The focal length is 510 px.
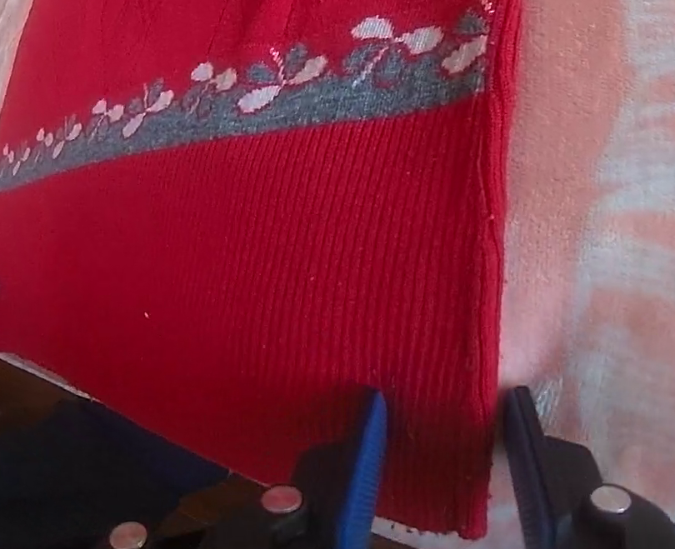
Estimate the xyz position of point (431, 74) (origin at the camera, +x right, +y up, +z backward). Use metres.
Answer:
(0.023, 0.053, -0.127)

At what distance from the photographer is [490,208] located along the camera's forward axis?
11.1 cm

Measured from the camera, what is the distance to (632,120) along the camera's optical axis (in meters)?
0.098

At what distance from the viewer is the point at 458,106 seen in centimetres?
12.0

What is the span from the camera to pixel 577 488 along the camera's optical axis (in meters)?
0.073

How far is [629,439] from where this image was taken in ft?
0.298

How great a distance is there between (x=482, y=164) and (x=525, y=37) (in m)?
0.038

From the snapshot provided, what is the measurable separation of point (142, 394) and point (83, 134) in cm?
13.6

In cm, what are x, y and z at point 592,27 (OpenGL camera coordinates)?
(6.0, 6.3, -10.4)

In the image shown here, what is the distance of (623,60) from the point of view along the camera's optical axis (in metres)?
0.100

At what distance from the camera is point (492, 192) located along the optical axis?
0.111 m

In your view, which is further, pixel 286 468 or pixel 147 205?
pixel 147 205

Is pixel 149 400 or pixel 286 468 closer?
pixel 286 468

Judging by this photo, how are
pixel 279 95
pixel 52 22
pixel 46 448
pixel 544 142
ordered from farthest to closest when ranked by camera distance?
1. pixel 46 448
2. pixel 52 22
3. pixel 279 95
4. pixel 544 142

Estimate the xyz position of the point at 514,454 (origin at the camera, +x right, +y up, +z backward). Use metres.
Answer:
(0.033, -0.035, -0.091)

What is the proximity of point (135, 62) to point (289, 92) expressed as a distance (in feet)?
0.359

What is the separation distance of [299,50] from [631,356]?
0.133 metres

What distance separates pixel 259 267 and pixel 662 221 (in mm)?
108

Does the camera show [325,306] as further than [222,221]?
No

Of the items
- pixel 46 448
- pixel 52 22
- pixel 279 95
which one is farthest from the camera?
pixel 46 448

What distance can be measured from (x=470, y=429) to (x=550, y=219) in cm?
5.1

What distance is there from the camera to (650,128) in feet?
0.312

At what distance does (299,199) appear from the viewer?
0.477 ft
